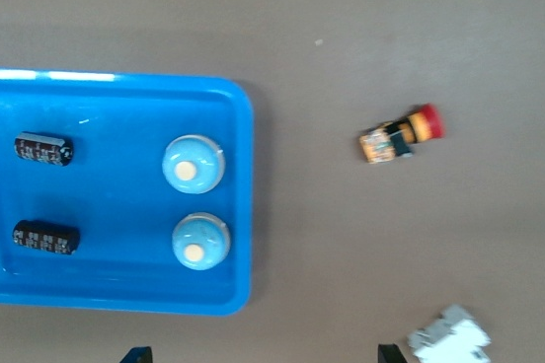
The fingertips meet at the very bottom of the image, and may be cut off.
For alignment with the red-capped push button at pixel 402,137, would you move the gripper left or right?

Right.

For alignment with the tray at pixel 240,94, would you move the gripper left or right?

Left.

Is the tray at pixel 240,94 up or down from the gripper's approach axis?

In the gripper's frame, the vertical direction toward the tray at pixel 240,94 is up.

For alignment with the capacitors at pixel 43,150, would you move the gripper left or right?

Left.

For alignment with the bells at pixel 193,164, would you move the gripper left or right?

Left.

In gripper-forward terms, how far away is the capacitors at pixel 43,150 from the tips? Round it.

Looks like 9in.

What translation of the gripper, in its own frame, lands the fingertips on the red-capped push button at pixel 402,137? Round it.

The gripper should go 5in right, 4in up and 9in forward.

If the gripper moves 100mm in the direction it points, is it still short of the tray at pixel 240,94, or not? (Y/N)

Y.

